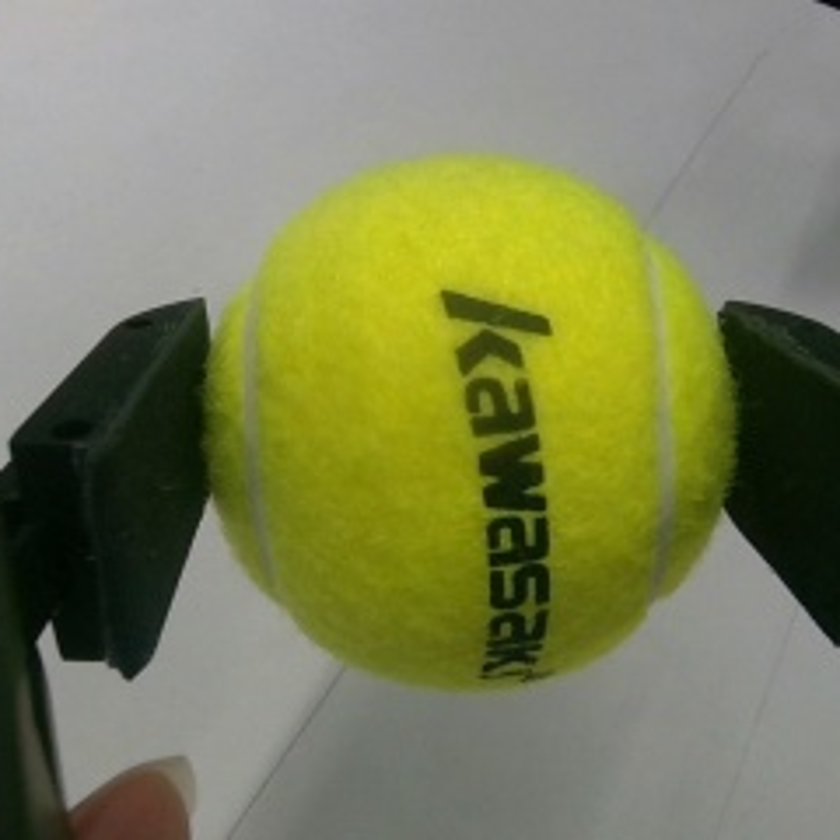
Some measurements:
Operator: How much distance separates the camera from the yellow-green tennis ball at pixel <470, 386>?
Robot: 6.2cm
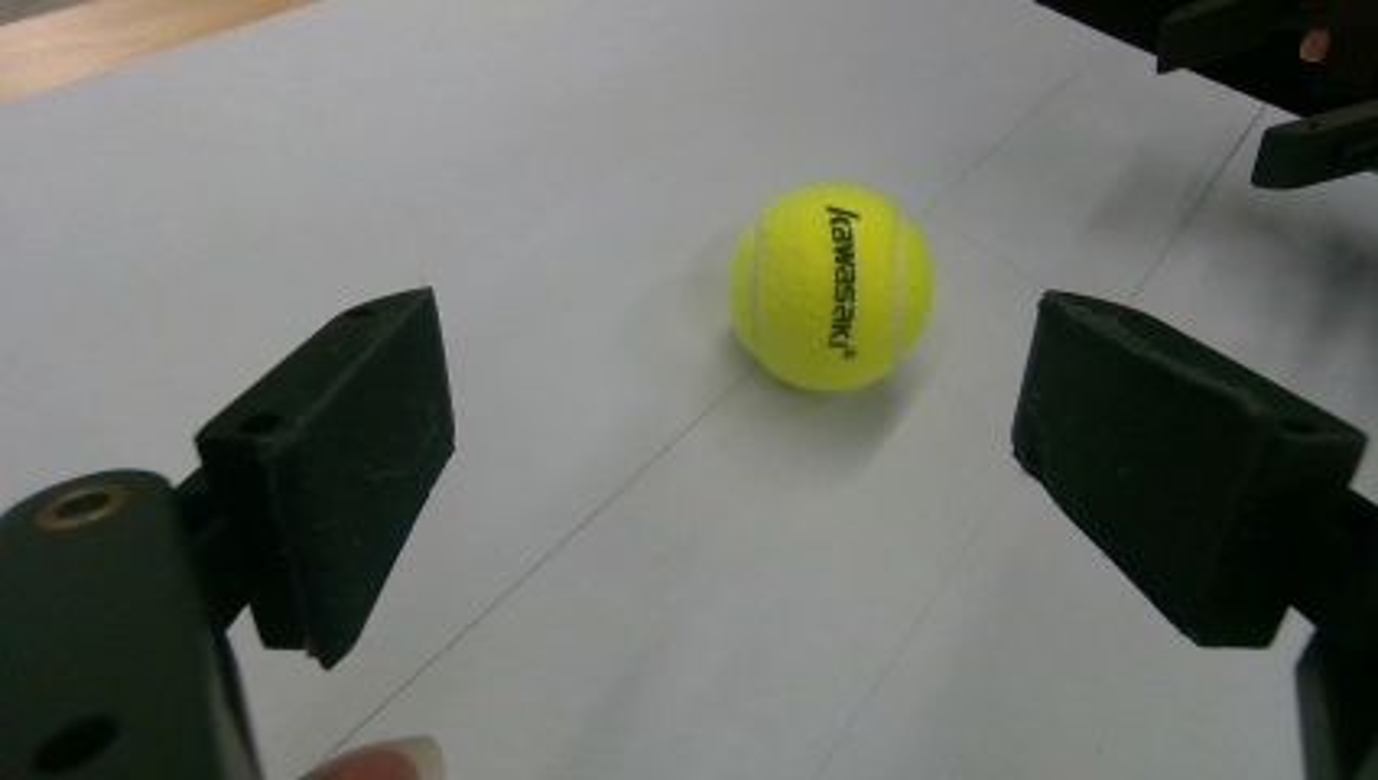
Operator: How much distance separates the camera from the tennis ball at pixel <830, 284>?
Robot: 20.4cm
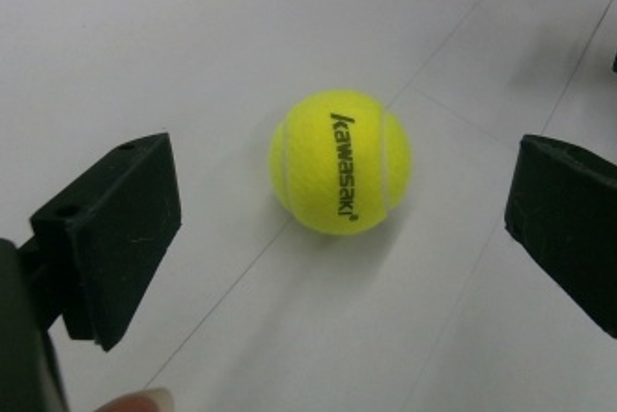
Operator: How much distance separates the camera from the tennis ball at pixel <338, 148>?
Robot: 16.0cm
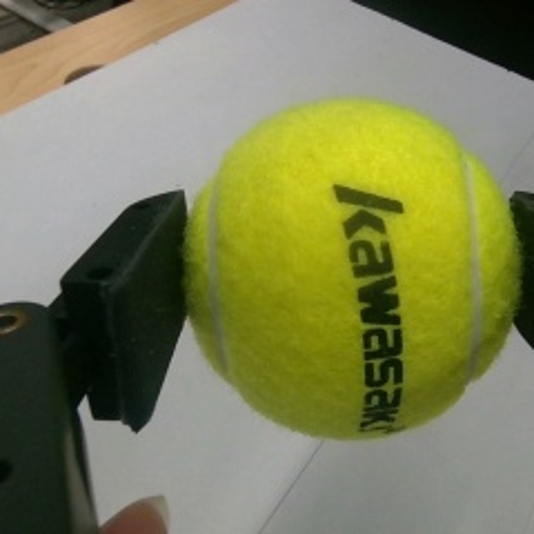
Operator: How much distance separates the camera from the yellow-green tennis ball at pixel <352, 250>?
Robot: 6.2cm
